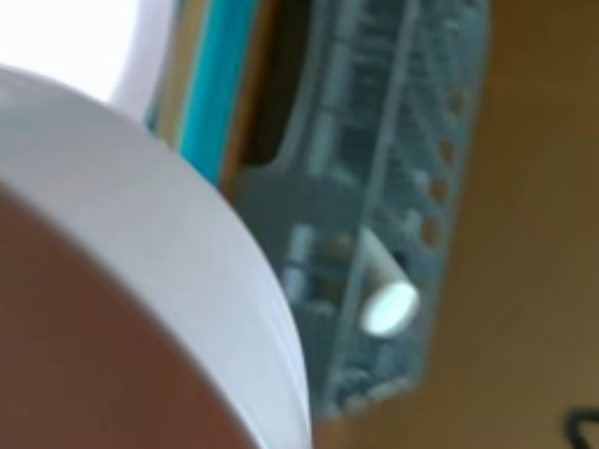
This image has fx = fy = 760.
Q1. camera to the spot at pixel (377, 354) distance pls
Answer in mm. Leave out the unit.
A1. 807

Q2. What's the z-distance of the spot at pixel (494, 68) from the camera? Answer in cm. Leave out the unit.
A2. 111.6

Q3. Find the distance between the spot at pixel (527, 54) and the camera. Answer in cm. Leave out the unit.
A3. 110.5

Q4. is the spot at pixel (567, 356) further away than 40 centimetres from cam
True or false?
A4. true

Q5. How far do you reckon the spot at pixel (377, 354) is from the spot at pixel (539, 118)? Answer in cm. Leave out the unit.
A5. 48.4

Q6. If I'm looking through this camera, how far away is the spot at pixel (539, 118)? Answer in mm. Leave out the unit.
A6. 1094

